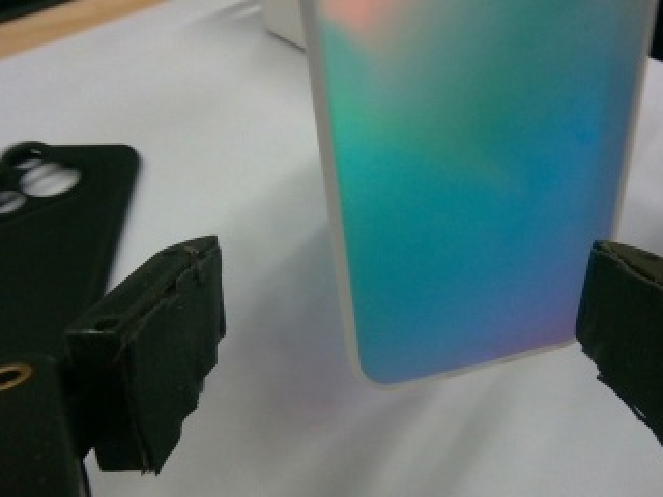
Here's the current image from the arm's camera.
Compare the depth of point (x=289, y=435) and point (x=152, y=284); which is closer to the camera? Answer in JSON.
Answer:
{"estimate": "point (x=152, y=284)"}
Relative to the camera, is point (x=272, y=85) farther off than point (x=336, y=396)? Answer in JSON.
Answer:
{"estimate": true}
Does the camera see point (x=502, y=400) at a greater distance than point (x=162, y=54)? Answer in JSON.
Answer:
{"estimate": false}
